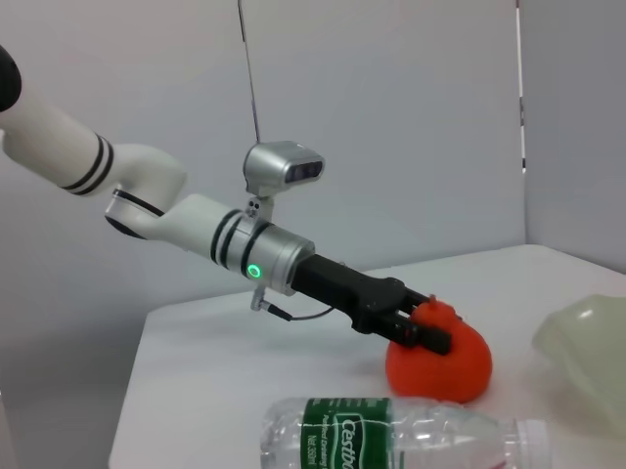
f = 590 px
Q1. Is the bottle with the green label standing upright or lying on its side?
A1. The bottle is lying on its side.

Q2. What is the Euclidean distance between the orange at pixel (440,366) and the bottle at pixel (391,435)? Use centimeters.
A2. 13.2

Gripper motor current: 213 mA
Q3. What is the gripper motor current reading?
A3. The gripper motor current is 213 mA.

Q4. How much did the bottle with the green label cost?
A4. I can't tell the bottle's price from the photo.

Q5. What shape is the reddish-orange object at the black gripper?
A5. Roughly round

